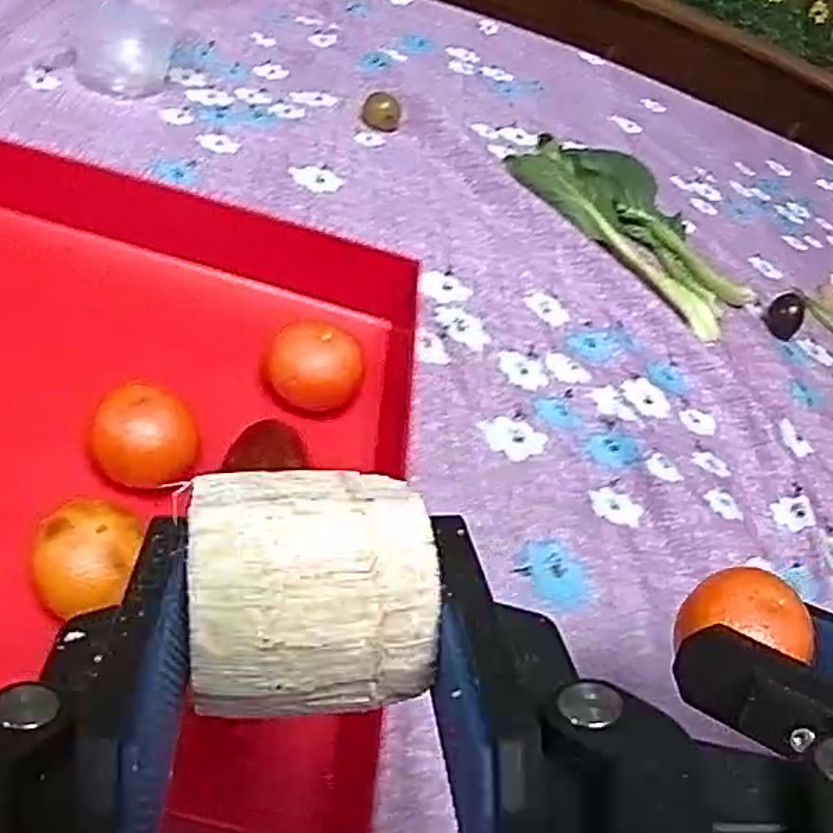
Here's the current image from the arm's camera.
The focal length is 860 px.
[request] In which direction, right or left, would the orange at x=748, y=600 travel across the frame if it were taken away from the middle?
[reply] right
[request] If x-coordinates increased from the right edge toward the left edge, would the orange at x=748, y=600 have a lower x-coordinate than the pale cylindrical chunk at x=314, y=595?
[reply] yes
